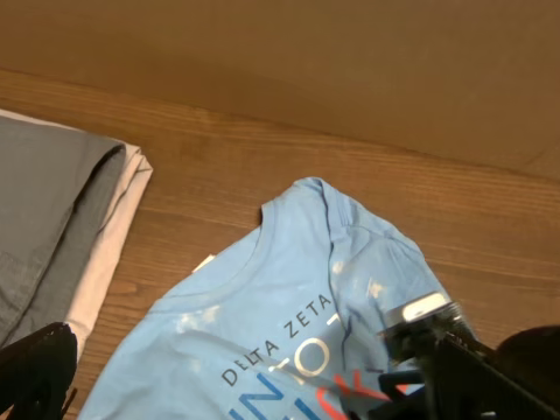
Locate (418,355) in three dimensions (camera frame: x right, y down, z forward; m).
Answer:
(0.089, 0.094, 0.248)

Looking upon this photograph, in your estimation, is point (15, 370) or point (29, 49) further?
point (29, 49)

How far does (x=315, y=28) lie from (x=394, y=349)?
0.303 metres

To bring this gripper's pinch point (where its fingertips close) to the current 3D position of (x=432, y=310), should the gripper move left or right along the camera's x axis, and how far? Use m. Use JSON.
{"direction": "right", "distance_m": 0.108}

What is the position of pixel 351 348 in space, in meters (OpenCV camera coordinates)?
(0.075, 0.145, 0.401)

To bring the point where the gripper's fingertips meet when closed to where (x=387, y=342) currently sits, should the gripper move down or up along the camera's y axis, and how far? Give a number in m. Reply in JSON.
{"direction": "down", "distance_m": 0.058}

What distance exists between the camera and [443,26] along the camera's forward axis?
36.0 cm

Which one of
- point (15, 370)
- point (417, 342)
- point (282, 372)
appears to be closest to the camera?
point (15, 370)

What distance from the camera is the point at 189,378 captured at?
0.362m

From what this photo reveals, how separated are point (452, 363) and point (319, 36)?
36.5cm

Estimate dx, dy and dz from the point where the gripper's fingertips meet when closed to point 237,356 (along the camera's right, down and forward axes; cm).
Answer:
(-3.7, 11.4, 28.4)

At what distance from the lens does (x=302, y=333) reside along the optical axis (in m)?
0.402

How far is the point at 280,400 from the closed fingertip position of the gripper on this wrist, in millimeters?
313

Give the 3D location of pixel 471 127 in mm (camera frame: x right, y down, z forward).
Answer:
(238, -102, 483)

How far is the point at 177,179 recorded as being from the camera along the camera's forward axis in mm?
461

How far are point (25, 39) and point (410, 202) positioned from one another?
0.519 m

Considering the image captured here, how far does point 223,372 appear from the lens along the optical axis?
370 millimetres

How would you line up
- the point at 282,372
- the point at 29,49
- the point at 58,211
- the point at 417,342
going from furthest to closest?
the point at 29,49, the point at 282,372, the point at 58,211, the point at 417,342

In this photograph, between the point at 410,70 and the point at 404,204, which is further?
the point at 404,204

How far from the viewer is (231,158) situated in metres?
0.488

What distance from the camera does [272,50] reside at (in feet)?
1.345

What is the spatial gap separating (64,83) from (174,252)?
29.3cm

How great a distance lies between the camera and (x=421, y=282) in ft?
1.470

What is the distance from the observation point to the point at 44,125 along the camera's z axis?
1.259 ft

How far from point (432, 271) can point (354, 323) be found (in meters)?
0.123

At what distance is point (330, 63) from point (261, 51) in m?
0.076

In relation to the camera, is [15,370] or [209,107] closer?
[15,370]
